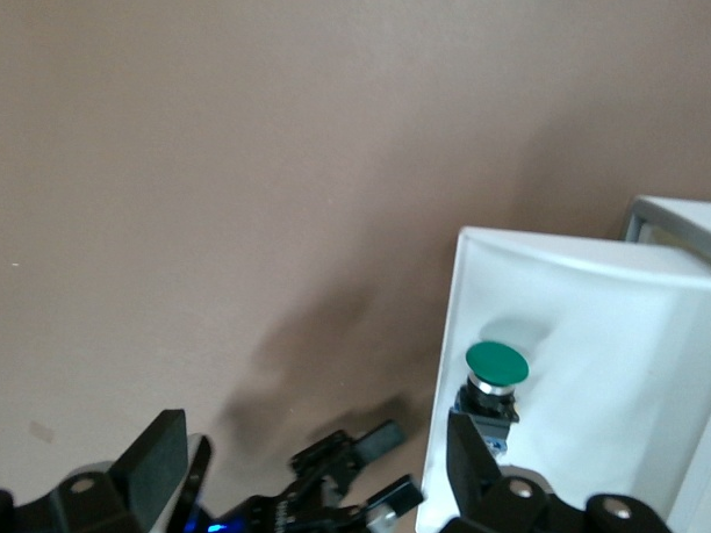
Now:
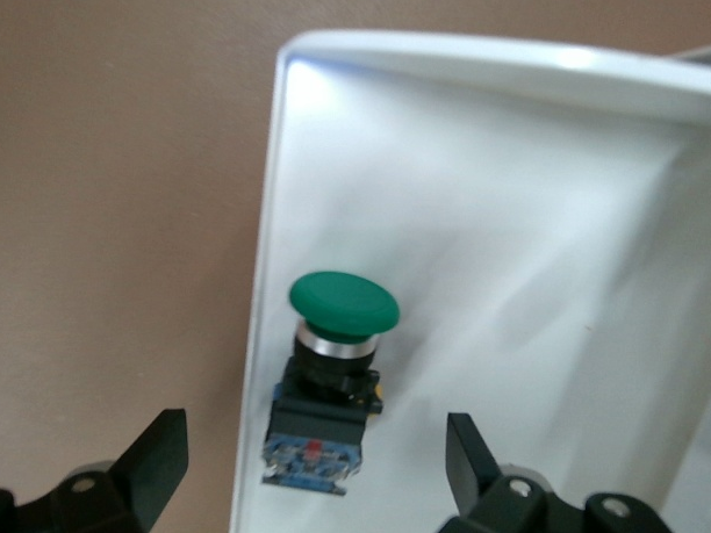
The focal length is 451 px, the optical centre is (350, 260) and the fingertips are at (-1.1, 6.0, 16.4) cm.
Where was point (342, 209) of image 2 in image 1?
[501, 310]
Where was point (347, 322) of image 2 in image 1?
[499, 376]
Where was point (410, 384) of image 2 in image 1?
[534, 402]
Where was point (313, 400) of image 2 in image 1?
[478, 414]
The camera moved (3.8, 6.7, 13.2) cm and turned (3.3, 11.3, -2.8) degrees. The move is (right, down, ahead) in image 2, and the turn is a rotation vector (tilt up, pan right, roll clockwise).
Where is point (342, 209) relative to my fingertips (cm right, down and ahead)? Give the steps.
In image 1: (501, 310)
Lens distortion: small
Corrected for the turn = (501, 310) rotated by (-3.3, -11.3, 2.8) degrees = (405, 339)
Disparity in y = 339 − 209 = 130 px
Pixels from centre = 339 − 260 = 79 px
Depth = (focal length × move down − pixels from centre × move ahead) / disparity = (451 × 6.7 − 79 × 13.2) / 130 = (3021.7 − 1042.8) / 130 = 1978.9 / 130 = 15.2 cm
Right of the camera = (x − centre x) × depth / focal length = (342 − 350) × 15.2 / 451 = -0.3 cm
Down from the camera = (y − centre y) × depth / focal length = (209 − 260) × 15.2 / 451 = -1.7 cm
From the fingertips = (right, down, depth) − fingertips = (-0.3, -1.7, 15.2) − (-1.1, 6.0, 16.4) = (0.8, -7.7, -1.2) cm
Would closing now pinch that exact spot? no
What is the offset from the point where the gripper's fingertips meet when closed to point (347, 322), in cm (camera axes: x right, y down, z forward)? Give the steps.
In image 1: (499, 376)
Lens distortion: small
Corrected for the turn = (499, 376) rotated by (-3.3, -11.3, 2.8) degrees = (401, 403)
Disparity in y = 403 − 322 = 81 px
Pixels from centre = 403 − 260 = 143 px
Depth = (focal length × move down − pixels from centre × move ahead) / disparity = (451 × 6.7 − 143 × 13.2) / 81 = (3021.7 − 1887.6) / 81 = 1134.1 / 81 = 14.0 cm
Right of the camera = (x − centre x) × depth / focal length = (347 − 350) × 14.0 / 451 = -0.1 cm
Down from the camera = (y − centre y) × depth / focal length = (322 − 260) × 14.0 / 451 = 1.9 cm
From the fingertips = (right, down, depth) − fingertips = (-0.1, 1.9, 14.0) − (-1.1, 6.0, 16.4) = (1.0, -4.1, -2.4) cm
Would closing now pinch that exact spot? no
